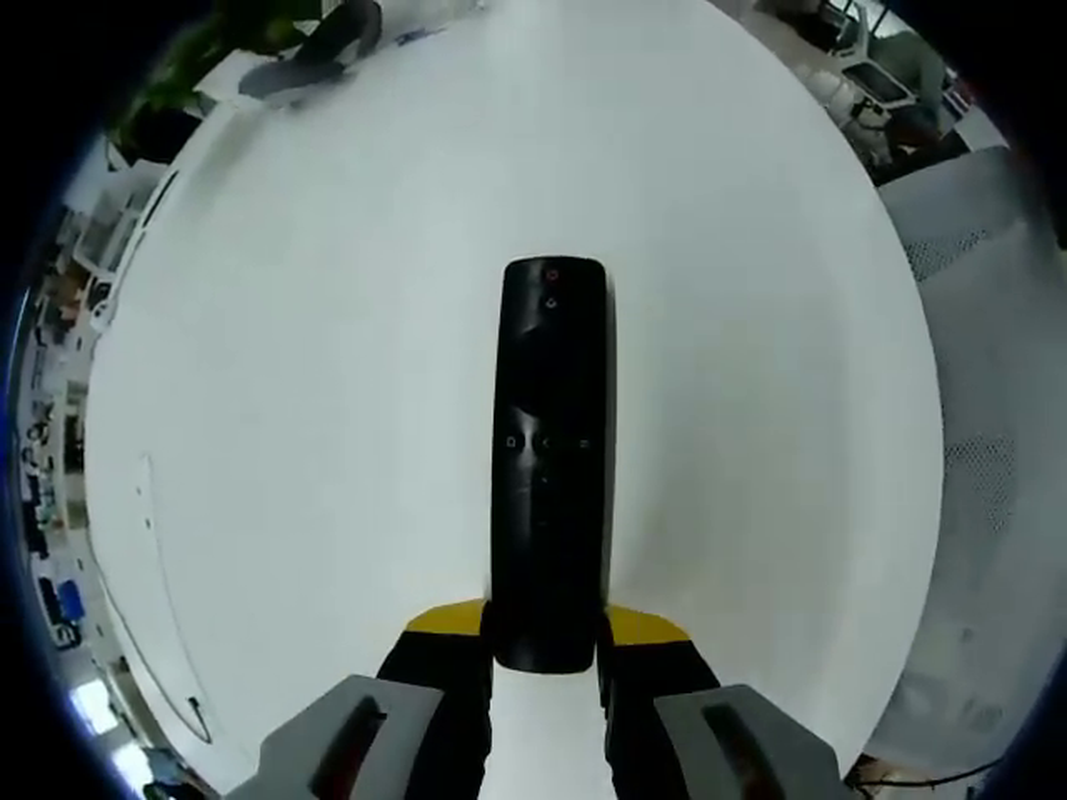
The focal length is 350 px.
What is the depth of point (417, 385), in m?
0.131
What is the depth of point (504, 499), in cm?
10.7
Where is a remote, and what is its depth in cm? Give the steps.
Location: (554, 459)
Endpoints: (493, 462), (613, 468)
Apparent size = sqrt((613 - 493)^2 + (468 - 462)^2) = 120 px
Real size: about 3.7 cm
Distance from the camera = focal length * real size / apparent size = 350 * 3.7 / 120 = 10.8 cm
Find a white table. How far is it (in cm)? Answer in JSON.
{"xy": [299, 384], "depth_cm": 13.5}
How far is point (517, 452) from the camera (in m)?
0.106
